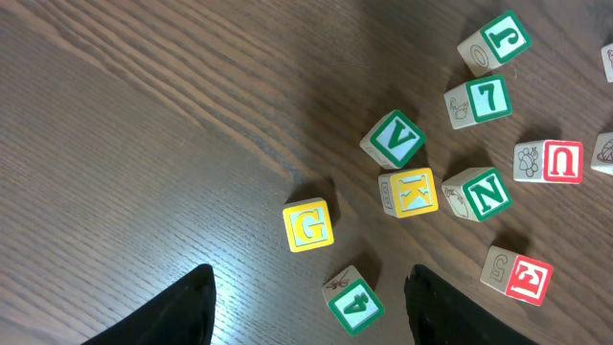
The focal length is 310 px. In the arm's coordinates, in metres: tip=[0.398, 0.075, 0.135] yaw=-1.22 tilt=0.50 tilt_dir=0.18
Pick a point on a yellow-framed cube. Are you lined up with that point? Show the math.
Yellow-framed cube: pixel (305, 214)
Spot straight below the gripper: (291, 229)
Offset right in the image ~ 0.008 m
Offset up in the image ~ 0.011 m
Image right, in the arm's axes = (cos(yaw), sin(yaw)) = (cos(-1.22), sin(-1.22)) = (0.344, -0.939)
Image up, in the arm's axes = (-sin(yaw), cos(yaw)) = (0.939, 0.344)
Move = offset right * image right + offset up * image up = 0.008 * (0.344, -0.939) + 0.011 * (0.939, 0.344) = (0.013, -0.004) m
New position = tip + move = (0.398, 0.075) + (0.013, -0.004) = (0.411, 0.071) m
Length of the move = sqrt(0.013**2 + (-0.004)**2) = 0.014 m
Lined up (within 0.02 m)? 0.014 < 0.02, so yes
